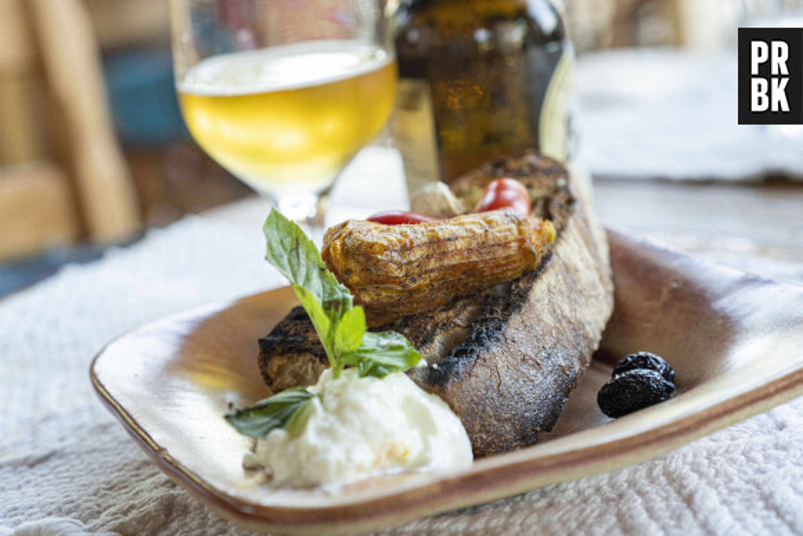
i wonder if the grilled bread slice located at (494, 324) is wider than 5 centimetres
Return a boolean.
True
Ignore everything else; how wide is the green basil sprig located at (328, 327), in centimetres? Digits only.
5.5
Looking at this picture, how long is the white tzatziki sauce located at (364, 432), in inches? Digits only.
2.4
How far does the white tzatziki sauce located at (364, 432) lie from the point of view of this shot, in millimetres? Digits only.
378
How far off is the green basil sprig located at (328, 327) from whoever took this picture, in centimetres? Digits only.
39.9
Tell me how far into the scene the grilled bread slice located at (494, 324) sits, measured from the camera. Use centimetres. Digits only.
44.3
